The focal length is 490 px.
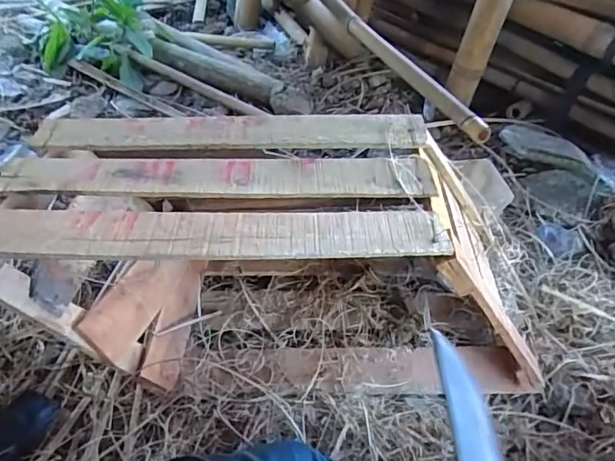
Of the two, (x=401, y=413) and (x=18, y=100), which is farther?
(x=18, y=100)

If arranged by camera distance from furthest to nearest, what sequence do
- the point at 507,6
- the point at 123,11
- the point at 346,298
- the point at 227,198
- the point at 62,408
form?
the point at 123,11 > the point at 507,6 > the point at 346,298 > the point at 62,408 > the point at 227,198

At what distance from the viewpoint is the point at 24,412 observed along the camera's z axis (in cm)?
72.7

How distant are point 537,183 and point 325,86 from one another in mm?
679

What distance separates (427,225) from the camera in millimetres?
606

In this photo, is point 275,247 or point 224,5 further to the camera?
point 224,5

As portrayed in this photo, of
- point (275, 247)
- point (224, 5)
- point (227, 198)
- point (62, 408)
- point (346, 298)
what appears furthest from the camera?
point (224, 5)

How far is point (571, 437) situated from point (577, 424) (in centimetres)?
2.9

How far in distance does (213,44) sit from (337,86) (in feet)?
1.464

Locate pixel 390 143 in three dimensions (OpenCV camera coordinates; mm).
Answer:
(125, -132, 749)

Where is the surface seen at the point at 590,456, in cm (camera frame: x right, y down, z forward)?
(44.2, 35.4, 77.8)

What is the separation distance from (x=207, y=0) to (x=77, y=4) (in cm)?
55.8

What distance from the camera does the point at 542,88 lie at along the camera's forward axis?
1392mm

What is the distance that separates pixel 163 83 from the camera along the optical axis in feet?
5.096

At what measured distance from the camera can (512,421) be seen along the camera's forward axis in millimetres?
793

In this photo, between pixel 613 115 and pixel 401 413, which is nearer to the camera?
pixel 401 413

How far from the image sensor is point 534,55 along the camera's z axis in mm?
1376

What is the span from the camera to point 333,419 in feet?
2.478

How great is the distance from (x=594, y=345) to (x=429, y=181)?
1.376 ft

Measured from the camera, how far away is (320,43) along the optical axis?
1.611 m

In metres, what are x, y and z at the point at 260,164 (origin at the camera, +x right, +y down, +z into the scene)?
(-0.067, -0.096, 0.711)

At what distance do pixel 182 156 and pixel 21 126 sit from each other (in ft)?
2.801

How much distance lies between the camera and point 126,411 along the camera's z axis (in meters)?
0.745
